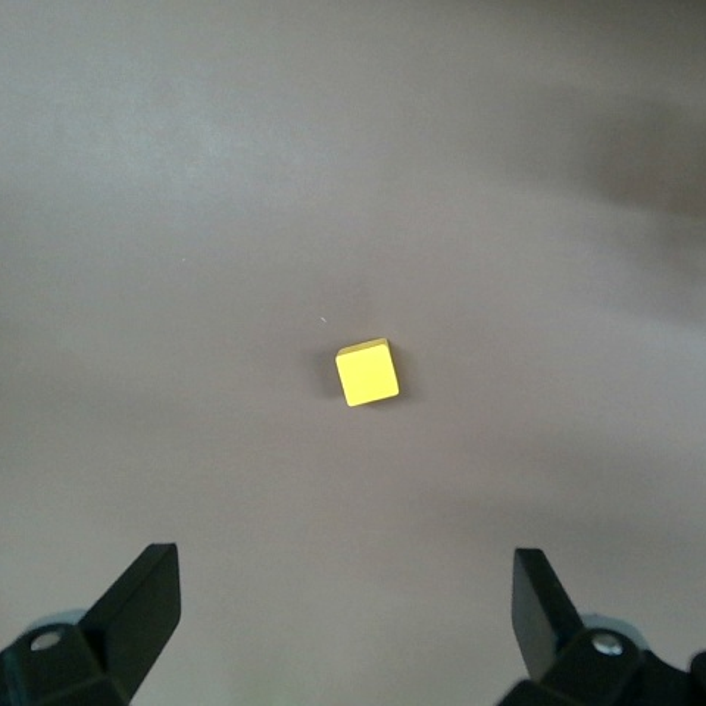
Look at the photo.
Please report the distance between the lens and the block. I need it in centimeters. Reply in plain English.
Along the camera's viewing axis, the block is 52.8 cm out.
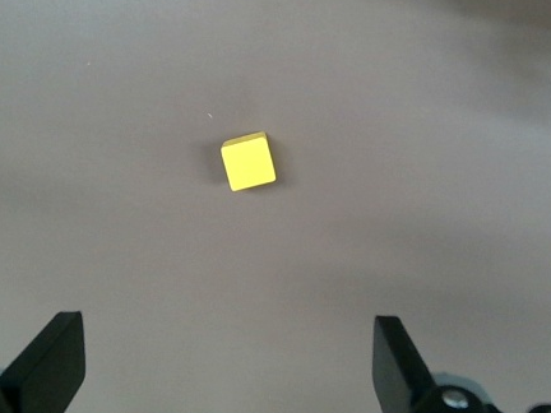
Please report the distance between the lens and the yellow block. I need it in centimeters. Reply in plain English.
Along the camera's viewing axis, the yellow block is 52.7 cm out.
